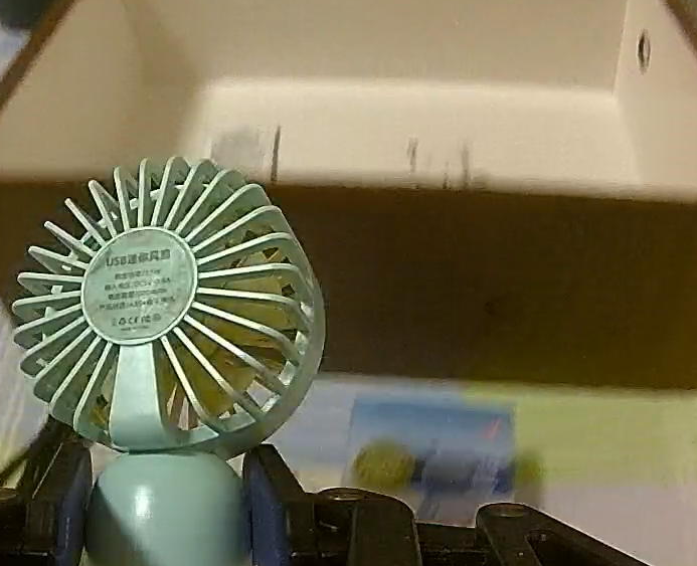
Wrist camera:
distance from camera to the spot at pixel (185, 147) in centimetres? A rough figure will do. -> 46 cm
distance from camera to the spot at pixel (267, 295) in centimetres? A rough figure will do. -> 13 cm
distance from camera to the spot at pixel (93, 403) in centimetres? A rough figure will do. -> 12 cm
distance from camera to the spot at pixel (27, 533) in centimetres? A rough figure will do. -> 9 cm
